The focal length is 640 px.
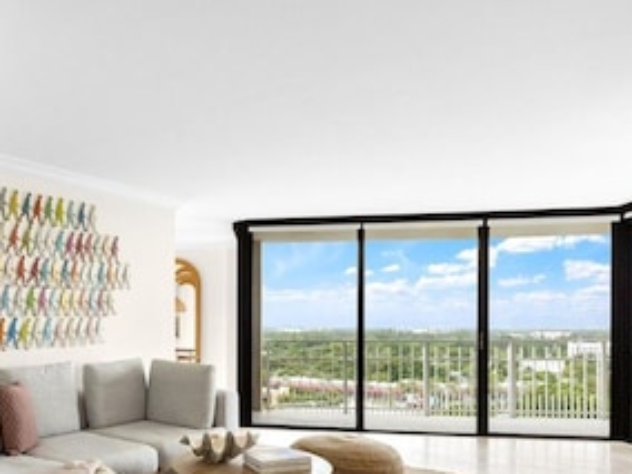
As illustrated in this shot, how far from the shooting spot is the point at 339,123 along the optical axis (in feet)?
13.1

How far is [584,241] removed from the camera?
298 inches

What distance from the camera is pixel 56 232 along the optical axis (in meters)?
4.62

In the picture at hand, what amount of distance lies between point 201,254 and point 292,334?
154cm

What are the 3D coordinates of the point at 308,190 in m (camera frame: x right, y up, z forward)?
(-0.12, 0.39, 5.85)

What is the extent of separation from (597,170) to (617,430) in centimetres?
281

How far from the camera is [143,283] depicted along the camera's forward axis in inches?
218

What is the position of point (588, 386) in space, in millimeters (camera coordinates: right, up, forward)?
(2842, -1680, 7650)

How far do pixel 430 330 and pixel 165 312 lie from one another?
3.26 m

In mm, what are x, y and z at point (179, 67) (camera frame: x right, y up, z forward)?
(-648, 770, 3001)

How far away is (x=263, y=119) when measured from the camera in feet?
12.6

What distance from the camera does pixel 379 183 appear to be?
569cm

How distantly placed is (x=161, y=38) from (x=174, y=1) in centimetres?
32

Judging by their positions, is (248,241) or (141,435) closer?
(141,435)

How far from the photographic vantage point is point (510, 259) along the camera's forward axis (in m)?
7.49

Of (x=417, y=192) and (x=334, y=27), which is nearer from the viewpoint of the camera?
(x=334, y=27)

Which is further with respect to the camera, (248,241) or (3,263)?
(248,241)

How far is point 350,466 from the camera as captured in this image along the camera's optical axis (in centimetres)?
408

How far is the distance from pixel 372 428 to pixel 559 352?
2.18 metres

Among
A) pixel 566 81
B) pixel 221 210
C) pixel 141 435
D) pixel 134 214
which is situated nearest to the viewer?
pixel 566 81

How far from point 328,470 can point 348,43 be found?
216 cm

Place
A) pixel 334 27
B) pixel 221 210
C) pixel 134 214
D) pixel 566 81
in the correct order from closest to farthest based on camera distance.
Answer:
1. pixel 334 27
2. pixel 566 81
3. pixel 134 214
4. pixel 221 210

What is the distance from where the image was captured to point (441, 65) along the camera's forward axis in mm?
3210
